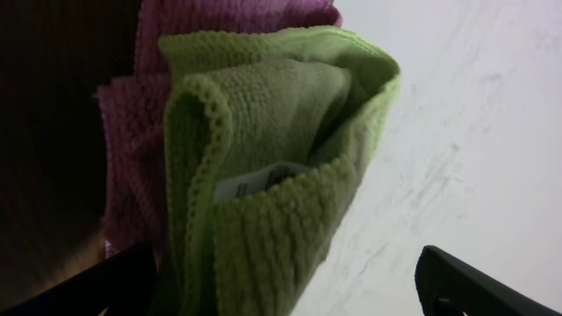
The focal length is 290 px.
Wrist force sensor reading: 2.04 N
Q: Depth-wise, the surface at x=83, y=42 or the surface at x=530, y=152: which comes first? Reply in plain English.
A: The closer one is the surface at x=83, y=42.
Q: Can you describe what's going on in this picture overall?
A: A crumpled green cloth with a small pale tag lies against a purple-pink cloth in a dim close-up view. A pale surface fills the right side, while the left side is dark and brownish. Dark, rounded shapes that look like gripper tips show at the bottom edge.
Q: Of the two, the surface at x=399, y=51 and the surface at x=354, y=213, which is closest to the camera? Reply in plain English.
A: The surface at x=399, y=51 is nearer.
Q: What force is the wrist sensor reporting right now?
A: The wrist sensor is reporting a force of 2.04 N.
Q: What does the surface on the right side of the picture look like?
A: A plain, pale grey-white surface
Q: Please identify which of the surface at x=473, y=197 and the purple cloth located at x=132, y=149 is nearest the camera. Reply in plain English.
A: Looks like the purple cloth located at x=132, y=149.
Q: How far away from the viewer does the surface at x=7, y=197 sit? Use centimeters. Reply in plain English.
A: Maybe 8.0 cm.
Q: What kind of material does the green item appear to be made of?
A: It seems to be made of a soft, fuzzy fabric, like a towel or microfibre cloth.
